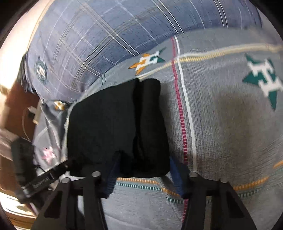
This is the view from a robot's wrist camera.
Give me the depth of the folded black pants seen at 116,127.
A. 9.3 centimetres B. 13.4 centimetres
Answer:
B.
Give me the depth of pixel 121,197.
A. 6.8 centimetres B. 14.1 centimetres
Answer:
B.
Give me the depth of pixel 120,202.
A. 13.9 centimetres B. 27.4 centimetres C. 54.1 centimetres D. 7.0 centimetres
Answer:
A.
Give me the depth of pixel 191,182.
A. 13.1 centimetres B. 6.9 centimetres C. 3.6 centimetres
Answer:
B.
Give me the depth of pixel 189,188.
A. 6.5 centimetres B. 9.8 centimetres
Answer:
A.
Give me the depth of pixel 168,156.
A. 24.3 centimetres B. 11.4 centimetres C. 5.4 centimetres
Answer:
B.
